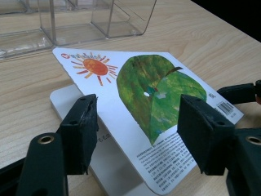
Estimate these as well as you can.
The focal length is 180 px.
The estimated depth of the spot at pixel (139, 31) from the camera is 31.0 cm.
The spot at pixel (175, 27) lies at roughly 37.1 cm from the camera.
The camera is separated from the white slab at (66, 99) by 17.4 cm.
From the camera's viewpoint, the closer of the spot at pixel (185, 126) and the spot at pixel (138, 188) is the spot at pixel (185, 126).
The depth of the spot at pixel (219, 91) is 22.6 cm.
From the camera's viewpoint, the farther of the spot at pixel (30, 131) and the spot at pixel (62, 26) is the spot at pixel (62, 26).
